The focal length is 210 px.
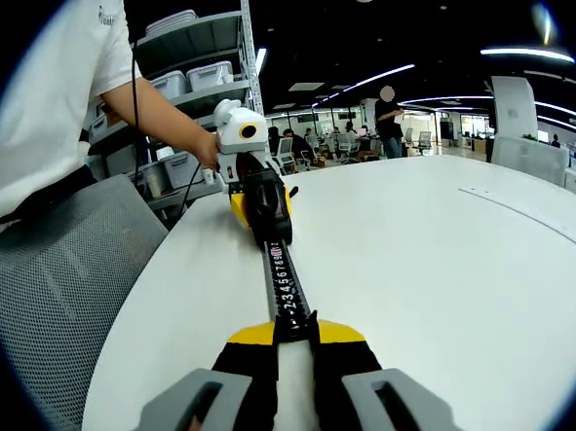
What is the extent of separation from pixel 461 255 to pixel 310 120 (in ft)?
20.039

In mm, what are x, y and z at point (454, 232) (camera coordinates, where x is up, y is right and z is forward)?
(-17, 194, 183)

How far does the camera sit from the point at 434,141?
4657 millimetres

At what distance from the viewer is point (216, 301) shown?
0.525 feet

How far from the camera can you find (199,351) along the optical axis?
0.109 metres

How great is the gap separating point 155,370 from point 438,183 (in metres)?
0.534

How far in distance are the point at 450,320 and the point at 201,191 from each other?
1.162m

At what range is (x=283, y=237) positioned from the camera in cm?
22.0

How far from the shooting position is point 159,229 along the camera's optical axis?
0.354 meters

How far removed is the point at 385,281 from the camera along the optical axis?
0.477 feet

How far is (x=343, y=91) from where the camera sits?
507.7cm

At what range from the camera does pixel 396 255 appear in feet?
0.570

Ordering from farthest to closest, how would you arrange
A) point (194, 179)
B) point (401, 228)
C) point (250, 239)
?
point (194, 179) → point (250, 239) → point (401, 228)

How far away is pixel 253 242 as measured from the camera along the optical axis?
0.256 metres

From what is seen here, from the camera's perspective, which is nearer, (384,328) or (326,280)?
(384,328)

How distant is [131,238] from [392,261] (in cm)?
36.5

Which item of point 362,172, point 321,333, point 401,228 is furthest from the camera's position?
point 362,172

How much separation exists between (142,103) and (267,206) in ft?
1.066

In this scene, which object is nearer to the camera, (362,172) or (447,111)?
(362,172)

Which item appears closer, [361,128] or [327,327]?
[327,327]

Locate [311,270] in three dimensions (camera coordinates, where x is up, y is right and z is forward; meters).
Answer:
(-0.050, 0.021, 0.180)

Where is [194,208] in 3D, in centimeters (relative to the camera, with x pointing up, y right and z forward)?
(2.0, -24.7, 50.8)
